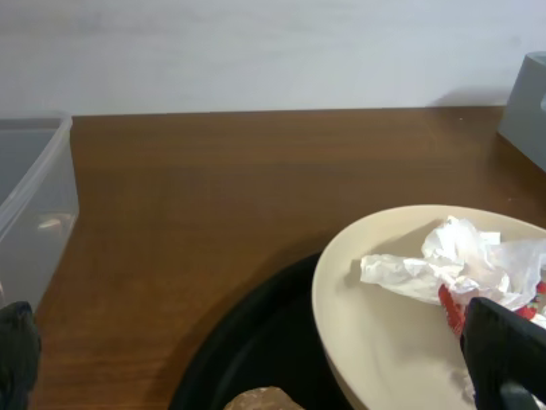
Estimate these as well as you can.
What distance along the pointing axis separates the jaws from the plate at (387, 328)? 14.5 centimetres
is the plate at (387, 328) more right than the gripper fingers yes
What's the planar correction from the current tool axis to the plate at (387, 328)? 9.0 centimetres right, 15.2 centimetres down
